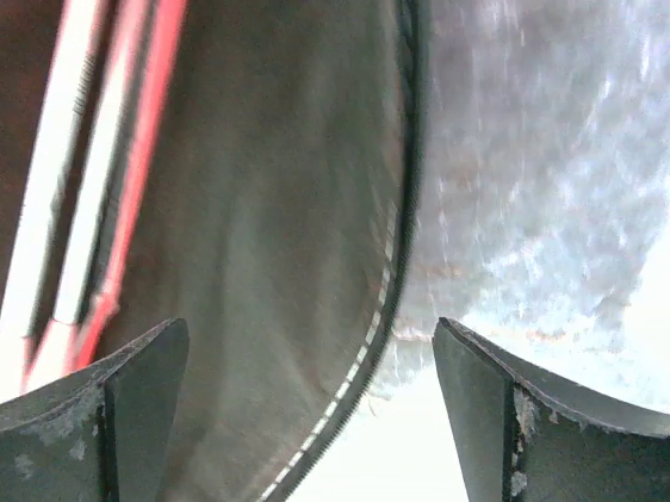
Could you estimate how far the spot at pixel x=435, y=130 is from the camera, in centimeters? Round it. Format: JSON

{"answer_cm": 21}

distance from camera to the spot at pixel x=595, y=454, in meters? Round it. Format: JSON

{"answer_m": 0.06}

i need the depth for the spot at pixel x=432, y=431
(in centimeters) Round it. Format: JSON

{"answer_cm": 23}

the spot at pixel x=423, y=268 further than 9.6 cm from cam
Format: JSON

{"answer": true}

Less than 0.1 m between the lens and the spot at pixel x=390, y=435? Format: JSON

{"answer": false}

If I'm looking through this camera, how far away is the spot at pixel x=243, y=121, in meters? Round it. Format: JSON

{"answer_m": 0.21}

